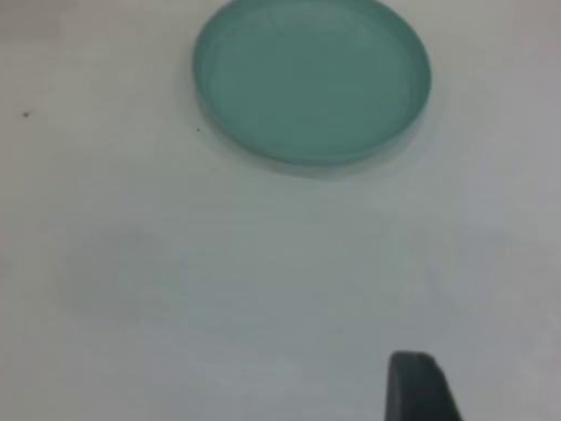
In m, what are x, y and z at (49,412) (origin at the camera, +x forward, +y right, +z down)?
(0.429, -0.151, 0.133)

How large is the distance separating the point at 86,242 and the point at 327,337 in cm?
19.4

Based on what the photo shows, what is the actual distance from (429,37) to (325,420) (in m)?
0.380

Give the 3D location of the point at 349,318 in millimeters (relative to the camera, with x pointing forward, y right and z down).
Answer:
(478, 49, 78)

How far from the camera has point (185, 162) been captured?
1.794 feet

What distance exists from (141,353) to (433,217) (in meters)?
0.248

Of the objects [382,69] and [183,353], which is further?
[382,69]

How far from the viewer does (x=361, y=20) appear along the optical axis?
635 mm

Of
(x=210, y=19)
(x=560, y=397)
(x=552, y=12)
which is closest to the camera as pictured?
(x=560, y=397)

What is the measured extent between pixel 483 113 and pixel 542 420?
0.877 ft

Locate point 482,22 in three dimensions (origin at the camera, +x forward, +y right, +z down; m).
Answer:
(0.657, 0.193, -0.179)

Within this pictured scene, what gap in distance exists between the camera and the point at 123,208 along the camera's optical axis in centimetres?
51.8

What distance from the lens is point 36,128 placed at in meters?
0.557

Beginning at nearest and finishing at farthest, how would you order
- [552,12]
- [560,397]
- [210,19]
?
[560,397] → [210,19] → [552,12]

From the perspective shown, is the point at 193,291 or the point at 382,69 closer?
the point at 193,291

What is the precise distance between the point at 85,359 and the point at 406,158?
0.300m

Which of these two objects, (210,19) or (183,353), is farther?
(210,19)

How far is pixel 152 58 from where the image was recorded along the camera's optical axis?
60.9 centimetres

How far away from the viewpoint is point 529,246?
520 millimetres

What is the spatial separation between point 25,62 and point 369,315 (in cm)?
37.7

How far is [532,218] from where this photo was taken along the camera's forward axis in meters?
0.535

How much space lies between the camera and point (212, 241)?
1.662 ft

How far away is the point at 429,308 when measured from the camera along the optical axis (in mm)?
486
